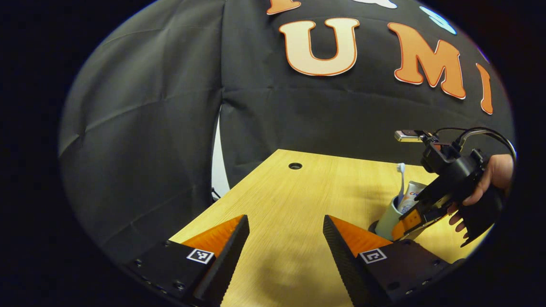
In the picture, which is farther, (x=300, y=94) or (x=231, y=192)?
(x=300, y=94)

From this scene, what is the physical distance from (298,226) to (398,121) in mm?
590

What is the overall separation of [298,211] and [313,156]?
15.41 inches

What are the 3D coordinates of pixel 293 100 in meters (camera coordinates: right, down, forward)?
(0.091, -0.277, 0.663)

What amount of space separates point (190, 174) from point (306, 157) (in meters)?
0.556

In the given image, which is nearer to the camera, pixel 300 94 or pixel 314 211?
pixel 314 211

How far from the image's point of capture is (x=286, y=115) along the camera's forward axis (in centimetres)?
71.4

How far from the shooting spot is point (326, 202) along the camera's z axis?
0.414 meters

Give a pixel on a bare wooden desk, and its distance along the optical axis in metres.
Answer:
(291, 205), 0.412 metres

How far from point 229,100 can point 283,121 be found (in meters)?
0.301

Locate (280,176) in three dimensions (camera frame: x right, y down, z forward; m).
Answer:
(0.029, 0.102, 0.576)

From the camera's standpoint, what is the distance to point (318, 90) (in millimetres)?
582

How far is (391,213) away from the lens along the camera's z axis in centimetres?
23.1

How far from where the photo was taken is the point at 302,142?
0.742 metres

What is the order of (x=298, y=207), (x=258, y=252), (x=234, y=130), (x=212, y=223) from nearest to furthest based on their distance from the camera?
1. (x=258, y=252)
2. (x=212, y=223)
3. (x=298, y=207)
4. (x=234, y=130)

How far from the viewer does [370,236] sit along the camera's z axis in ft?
0.281

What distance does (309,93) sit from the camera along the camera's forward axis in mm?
609

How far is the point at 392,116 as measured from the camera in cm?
46.2
